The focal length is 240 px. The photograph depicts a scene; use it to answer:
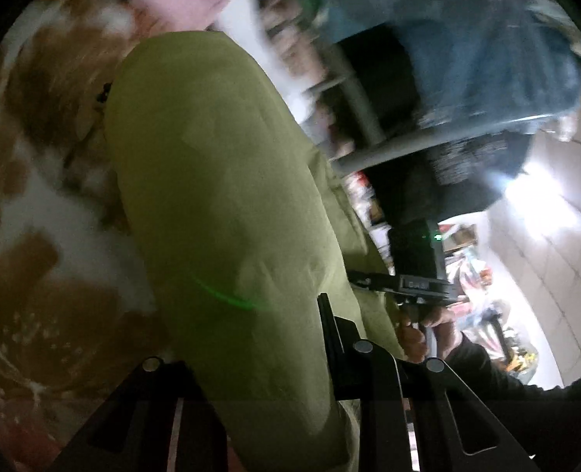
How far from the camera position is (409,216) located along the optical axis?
0.647 metres

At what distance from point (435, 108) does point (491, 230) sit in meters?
3.700

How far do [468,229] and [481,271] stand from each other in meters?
1.063

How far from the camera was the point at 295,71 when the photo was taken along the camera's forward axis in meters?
0.457

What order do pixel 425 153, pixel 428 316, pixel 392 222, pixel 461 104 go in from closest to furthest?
1. pixel 428 316
2. pixel 461 104
3. pixel 425 153
4. pixel 392 222

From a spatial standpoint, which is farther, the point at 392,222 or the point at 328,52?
the point at 392,222

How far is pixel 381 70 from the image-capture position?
468 millimetres

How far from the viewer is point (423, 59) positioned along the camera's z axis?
0.399 m

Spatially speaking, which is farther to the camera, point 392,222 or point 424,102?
point 392,222

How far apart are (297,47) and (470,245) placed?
362.6cm

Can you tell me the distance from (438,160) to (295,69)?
458 mm

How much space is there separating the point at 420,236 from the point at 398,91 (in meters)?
0.444

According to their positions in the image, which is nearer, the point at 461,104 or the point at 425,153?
the point at 461,104

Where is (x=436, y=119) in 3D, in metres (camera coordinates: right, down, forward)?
(0.366, -0.299, 0.469)

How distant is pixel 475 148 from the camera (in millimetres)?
520

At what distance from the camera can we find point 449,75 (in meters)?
0.396

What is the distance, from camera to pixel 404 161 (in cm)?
61.8

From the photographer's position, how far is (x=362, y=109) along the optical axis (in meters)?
0.504

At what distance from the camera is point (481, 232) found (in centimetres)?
291.2

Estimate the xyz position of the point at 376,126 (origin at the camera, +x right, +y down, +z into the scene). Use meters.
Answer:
(0.211, -0.274, 0.521)

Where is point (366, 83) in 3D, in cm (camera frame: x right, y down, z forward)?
(19.1, -39.0, 49.4)

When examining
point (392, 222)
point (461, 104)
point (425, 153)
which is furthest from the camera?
point (392, 222)

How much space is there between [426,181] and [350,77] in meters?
0.357
